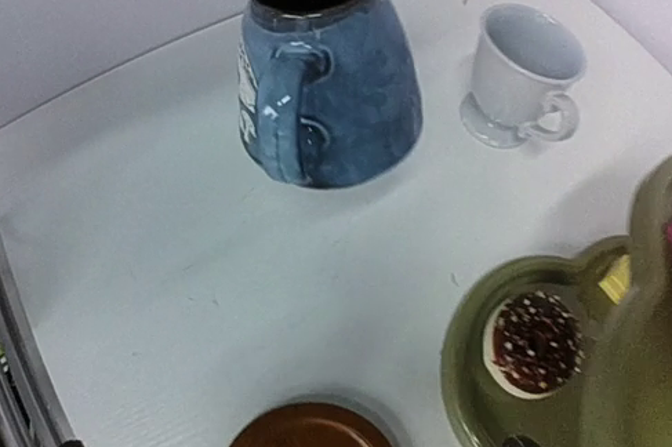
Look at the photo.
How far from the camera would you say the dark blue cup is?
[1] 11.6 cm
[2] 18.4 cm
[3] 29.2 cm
2

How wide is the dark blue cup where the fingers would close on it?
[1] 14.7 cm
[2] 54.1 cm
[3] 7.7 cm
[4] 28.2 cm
3

